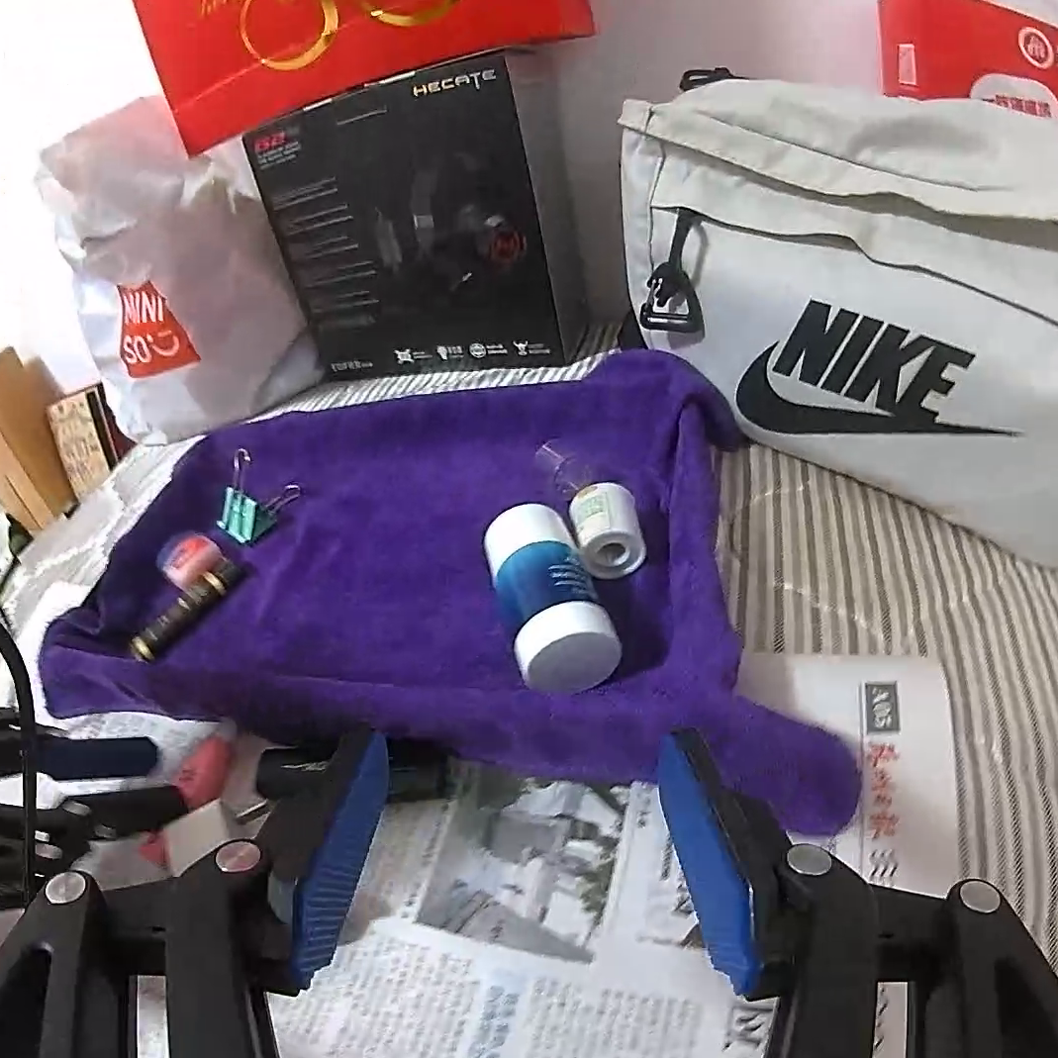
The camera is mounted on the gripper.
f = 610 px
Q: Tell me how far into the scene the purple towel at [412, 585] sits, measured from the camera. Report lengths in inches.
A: 11.2in
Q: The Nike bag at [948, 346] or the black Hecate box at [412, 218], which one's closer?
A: the Nike bag
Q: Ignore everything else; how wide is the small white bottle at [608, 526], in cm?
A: 2.8cm
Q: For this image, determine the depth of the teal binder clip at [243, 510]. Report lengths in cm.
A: 33.7cm
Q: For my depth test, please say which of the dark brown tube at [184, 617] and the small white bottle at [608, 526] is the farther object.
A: the dark brown tube
